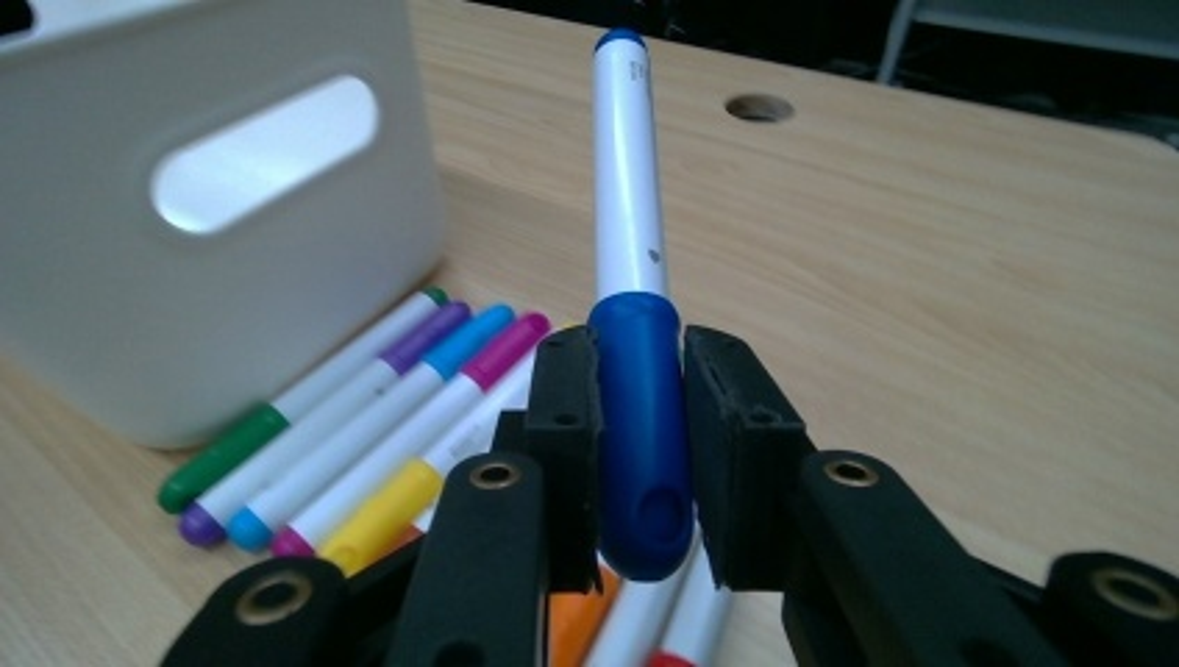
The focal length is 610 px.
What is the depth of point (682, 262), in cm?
30.9
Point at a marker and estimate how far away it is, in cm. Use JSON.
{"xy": [262, 423], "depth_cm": 22.3}
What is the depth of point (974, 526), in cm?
20.4
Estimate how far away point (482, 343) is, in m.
0.251
